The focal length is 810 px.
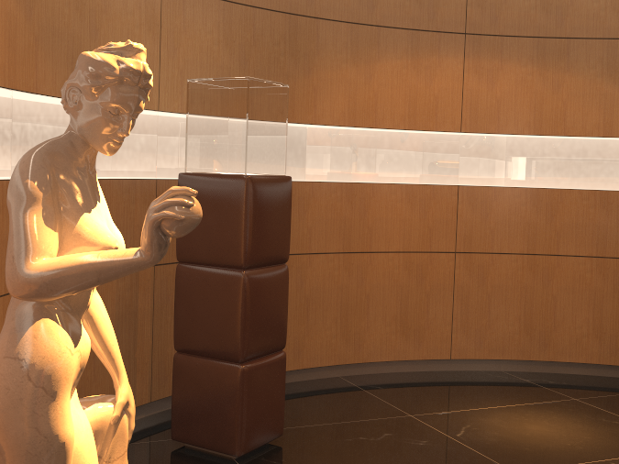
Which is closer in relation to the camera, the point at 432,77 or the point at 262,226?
the point at 262,226

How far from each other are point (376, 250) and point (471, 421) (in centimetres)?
149

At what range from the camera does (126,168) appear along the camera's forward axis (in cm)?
455

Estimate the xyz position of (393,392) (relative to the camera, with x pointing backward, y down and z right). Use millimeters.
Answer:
(-5738, 1119, 584)

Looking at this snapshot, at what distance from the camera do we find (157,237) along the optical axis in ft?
5.50

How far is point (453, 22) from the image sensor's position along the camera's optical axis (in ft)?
20.2

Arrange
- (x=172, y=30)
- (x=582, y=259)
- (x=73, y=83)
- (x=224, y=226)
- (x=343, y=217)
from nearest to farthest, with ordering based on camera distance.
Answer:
(x=73, y=83) < (x=224, y=226) < (x=172, y=30) < (x=343, y=217) < (x=582, y=259)

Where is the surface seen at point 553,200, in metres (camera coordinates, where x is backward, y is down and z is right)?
(-6.37, -0.25, 1.88)

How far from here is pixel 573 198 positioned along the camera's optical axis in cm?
637

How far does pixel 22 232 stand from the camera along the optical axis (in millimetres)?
1720

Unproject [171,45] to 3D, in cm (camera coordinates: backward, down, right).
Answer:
(-481, -112, -82)

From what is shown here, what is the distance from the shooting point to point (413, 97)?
6108mm

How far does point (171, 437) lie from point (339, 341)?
188 centimetres

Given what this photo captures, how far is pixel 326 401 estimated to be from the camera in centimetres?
546

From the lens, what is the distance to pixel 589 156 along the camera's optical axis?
6339 mm

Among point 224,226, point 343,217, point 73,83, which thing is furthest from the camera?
point 343,217

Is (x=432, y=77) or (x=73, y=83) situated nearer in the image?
(x=73, y=83)

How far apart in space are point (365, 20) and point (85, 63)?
431 centimetres

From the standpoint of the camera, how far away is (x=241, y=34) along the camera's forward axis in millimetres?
5271

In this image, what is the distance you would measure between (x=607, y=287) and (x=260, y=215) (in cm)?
338

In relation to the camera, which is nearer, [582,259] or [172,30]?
[172,30]

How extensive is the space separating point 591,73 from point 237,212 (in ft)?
11.4

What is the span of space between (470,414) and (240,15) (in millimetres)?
2979
